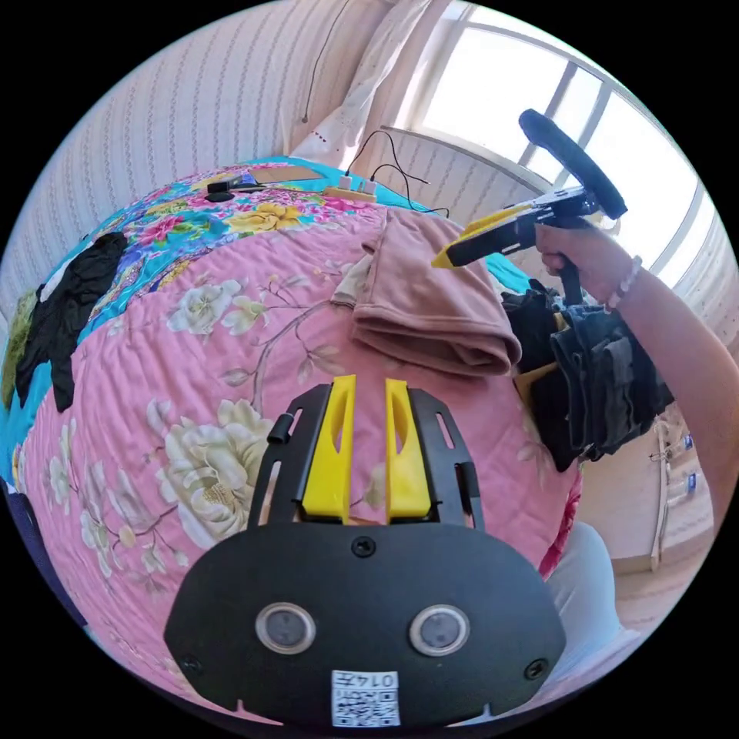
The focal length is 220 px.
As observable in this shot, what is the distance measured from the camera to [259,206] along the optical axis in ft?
1.698

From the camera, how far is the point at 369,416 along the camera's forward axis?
223mm

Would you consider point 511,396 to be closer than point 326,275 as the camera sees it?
Yes

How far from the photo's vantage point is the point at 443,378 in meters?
0.274

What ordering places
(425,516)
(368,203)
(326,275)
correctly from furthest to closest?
(368,203), (326,275), (425,516)

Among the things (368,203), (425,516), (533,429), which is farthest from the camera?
(368,203)

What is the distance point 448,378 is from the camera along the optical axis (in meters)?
0.276

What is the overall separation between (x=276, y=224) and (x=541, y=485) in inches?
32.02

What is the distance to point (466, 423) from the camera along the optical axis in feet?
0.811

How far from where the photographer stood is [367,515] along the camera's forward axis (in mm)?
173

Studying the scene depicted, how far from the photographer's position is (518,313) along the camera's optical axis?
335 millimetres

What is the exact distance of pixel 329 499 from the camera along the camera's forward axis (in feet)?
0.204

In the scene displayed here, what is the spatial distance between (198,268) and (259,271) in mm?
156

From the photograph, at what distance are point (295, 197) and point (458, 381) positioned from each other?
842mm

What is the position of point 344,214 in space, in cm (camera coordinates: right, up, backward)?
(-9.2, 53.9, -59.8)

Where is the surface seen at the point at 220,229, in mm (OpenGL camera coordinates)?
(-414, 400, -418)

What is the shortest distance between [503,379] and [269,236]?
1.957ft

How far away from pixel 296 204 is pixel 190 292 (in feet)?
1.709

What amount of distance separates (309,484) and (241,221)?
71.7cm

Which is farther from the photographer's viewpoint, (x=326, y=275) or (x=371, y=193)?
(x=371, y=193)

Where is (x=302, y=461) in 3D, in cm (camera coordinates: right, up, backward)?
(-2.6, -3.1, -7.3)

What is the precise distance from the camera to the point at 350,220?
574mm
